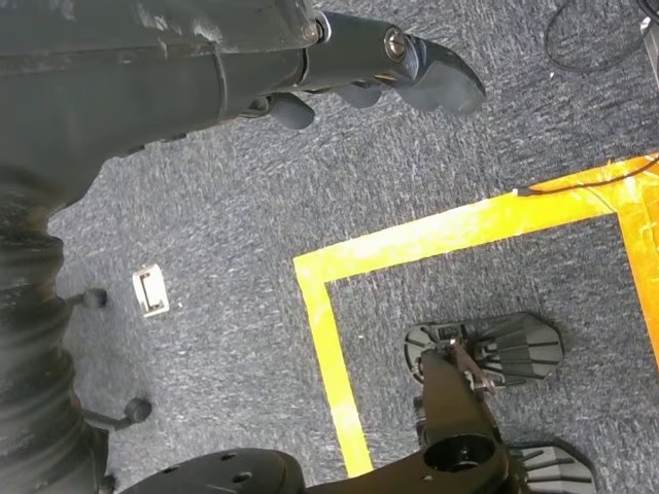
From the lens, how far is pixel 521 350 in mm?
573

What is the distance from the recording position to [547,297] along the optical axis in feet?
1.84

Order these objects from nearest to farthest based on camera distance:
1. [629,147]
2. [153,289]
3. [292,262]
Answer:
[629,147]
[292,262]
[153,289]

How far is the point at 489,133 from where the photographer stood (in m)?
0.58

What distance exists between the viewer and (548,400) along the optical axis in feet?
1.88

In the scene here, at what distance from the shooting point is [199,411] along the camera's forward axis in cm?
105.0

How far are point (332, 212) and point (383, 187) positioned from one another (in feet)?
0.35

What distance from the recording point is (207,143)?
92.6cm

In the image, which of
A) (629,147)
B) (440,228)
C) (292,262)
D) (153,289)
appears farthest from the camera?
(153,289)

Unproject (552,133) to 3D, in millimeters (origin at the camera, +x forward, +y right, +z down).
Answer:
(536, 283, -144)

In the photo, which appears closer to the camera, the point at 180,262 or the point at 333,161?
the point at 333,161

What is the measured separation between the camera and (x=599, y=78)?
499 millimetres

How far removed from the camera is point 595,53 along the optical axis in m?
0.50

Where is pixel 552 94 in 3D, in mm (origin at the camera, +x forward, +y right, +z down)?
(532, 281, -193)

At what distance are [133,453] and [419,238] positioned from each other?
104.8 centimetres

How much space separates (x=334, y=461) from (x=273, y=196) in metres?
0.50

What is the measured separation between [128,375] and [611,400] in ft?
3.66

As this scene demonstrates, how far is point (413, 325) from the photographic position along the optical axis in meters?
0.69

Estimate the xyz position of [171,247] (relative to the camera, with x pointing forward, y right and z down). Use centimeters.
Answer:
(103.6, -35.3, 0.1)

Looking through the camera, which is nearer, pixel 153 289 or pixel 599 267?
pixel 599 267

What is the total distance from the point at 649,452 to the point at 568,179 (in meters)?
0.35

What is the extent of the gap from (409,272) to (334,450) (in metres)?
0.38

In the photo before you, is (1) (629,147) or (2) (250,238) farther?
(2) (250,238)
